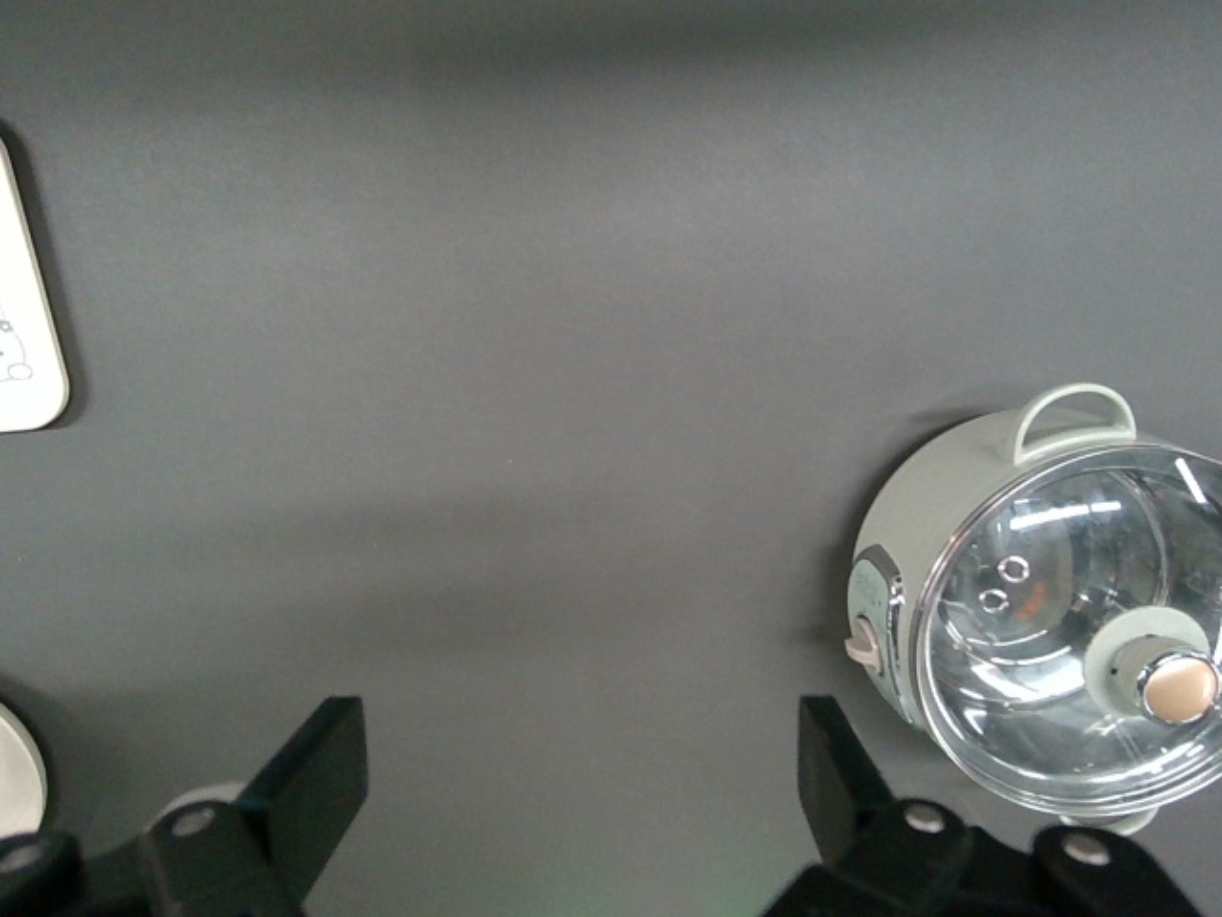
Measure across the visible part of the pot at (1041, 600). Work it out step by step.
True span ≈ 25.9 cm
Edges: (1032, 402), (1032, 809)
Apparent span = 809 - 402 = 407 px
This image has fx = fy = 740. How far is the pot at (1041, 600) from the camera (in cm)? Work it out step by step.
Distance from the camera = focal length × true span / apparent span = 740 × 25.9 / 407 = 47.1 cm
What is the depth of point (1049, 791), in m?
0.469
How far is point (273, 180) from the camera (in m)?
0.509
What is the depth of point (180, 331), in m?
0.532
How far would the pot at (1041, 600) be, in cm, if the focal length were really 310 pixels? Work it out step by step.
Distance from the camera = focal length × true span / apparent span = 310 × 25.9 / 407 = 19.7 cm
